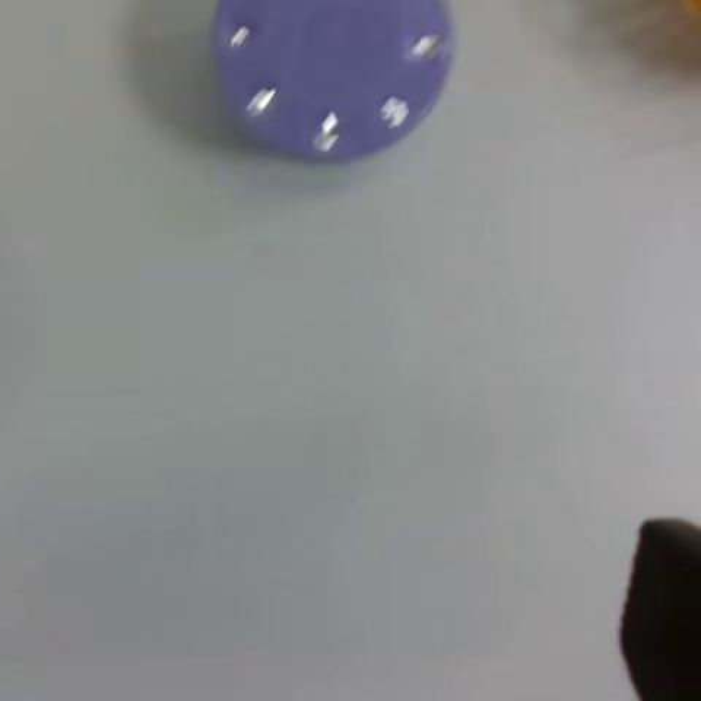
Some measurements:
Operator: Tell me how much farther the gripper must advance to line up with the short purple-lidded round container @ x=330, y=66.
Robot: That'd be 0.211 meters.
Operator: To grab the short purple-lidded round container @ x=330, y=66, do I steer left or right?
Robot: Hmm, right.
